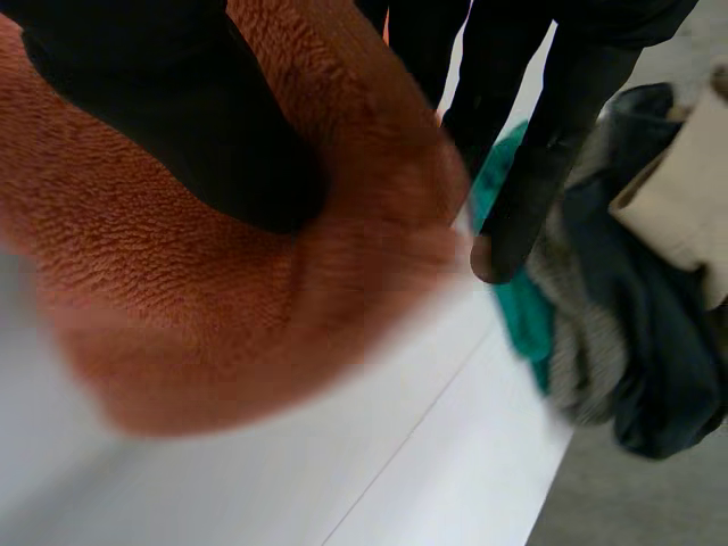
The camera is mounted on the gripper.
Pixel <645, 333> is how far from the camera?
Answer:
255 mm or so.
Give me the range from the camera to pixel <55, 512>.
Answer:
It's 140 mm away.
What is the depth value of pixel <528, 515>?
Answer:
Close to 303 mm.
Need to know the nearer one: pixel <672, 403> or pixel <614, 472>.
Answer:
Pixel <672, 403> is nearer.
